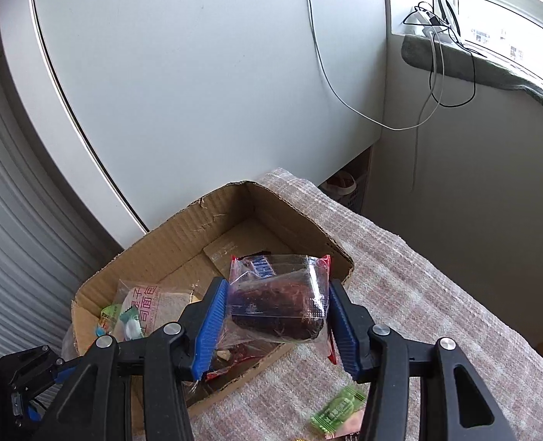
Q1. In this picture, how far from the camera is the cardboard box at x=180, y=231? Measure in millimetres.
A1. 255 millimetres

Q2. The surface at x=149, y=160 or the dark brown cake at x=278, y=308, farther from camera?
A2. the surface at x=149, y=160

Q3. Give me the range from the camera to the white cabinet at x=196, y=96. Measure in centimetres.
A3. 24.3 centimetres

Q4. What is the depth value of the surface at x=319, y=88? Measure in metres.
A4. 0.362 metres

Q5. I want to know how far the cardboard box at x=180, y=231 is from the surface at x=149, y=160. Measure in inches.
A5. 3.6 inches

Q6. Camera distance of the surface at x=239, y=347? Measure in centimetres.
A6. 16.3 centimetres

